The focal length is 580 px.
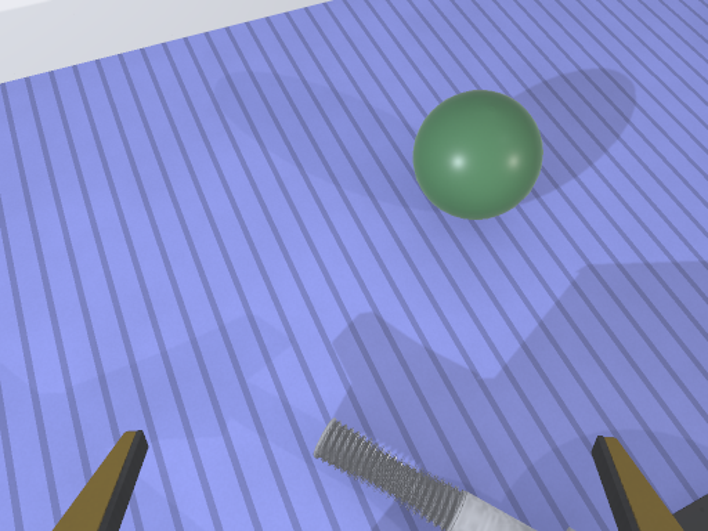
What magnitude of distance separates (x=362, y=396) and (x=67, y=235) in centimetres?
11.5

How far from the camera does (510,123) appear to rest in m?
0.176

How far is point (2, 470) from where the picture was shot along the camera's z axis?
15.9 centimetres

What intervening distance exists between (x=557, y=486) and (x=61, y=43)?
450mm

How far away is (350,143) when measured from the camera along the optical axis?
22.5 cm

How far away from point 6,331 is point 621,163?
22.5cm

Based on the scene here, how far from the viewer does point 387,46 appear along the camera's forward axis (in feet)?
0.838

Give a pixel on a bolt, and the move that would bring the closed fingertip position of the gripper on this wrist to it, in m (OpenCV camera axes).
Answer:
(411,484), offset (0.011, 0.015, 0.014)

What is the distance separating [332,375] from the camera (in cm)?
17.7

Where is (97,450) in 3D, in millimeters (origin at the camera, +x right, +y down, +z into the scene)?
(-72, 52, 163)

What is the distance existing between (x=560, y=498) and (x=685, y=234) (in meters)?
0.109

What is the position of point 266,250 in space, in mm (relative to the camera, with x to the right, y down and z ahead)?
(-30, -5, 199)

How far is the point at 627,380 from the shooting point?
179 millimetres

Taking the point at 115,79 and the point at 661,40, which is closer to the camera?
the point at 115,79

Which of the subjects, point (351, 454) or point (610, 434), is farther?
point (610, 434)

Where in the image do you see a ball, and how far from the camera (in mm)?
(477, 155), 175 mm

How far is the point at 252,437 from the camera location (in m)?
0.166

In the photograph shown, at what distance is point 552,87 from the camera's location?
245mm

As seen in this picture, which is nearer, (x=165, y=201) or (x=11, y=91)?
(x=165, y=201)
